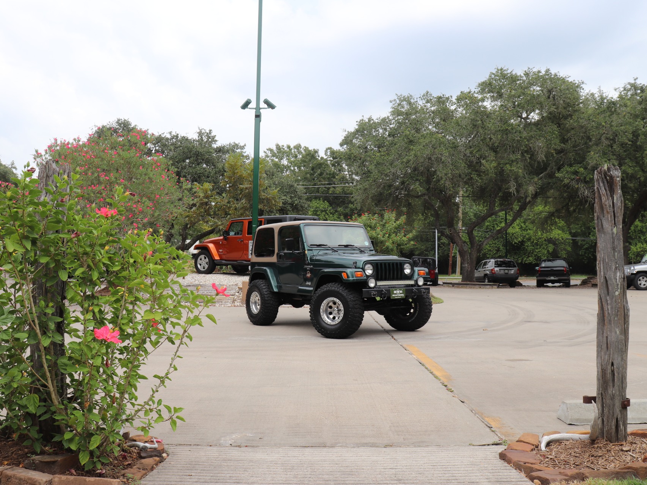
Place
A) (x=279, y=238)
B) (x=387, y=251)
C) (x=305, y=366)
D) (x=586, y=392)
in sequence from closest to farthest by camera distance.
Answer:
1. (x=586, y=392)
2. (x=305, y=366)
3. (x=279, y=238)
4. (x=387, y=251)

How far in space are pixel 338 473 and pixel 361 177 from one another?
3219cm

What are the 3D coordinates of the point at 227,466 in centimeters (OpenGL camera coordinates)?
(-61, -141, -377)

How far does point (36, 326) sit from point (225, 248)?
1926 cm

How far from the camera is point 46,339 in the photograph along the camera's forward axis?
326cm

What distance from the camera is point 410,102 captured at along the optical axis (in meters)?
38.9

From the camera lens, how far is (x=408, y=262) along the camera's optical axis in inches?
436

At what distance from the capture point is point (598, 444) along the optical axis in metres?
3.89

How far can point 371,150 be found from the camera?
43323mm

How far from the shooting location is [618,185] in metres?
3.93

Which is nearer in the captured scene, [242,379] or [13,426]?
[13,426]

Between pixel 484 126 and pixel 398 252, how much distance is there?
11167 millimetres

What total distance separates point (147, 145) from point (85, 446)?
39.2 m

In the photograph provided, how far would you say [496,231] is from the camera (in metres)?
33.8

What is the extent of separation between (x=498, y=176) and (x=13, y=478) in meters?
29.8

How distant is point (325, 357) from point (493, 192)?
86.4ft

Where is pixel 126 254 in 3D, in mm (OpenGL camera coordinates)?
(-1157, -72, -3506)

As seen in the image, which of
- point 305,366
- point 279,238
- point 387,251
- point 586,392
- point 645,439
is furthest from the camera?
point 387,251

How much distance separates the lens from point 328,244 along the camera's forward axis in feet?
38.7

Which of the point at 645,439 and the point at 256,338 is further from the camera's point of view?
the point at 256,338

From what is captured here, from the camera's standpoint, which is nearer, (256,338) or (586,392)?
(586,392)

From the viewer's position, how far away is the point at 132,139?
2164 cm

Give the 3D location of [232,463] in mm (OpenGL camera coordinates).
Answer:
(-580, -1418, -3825)
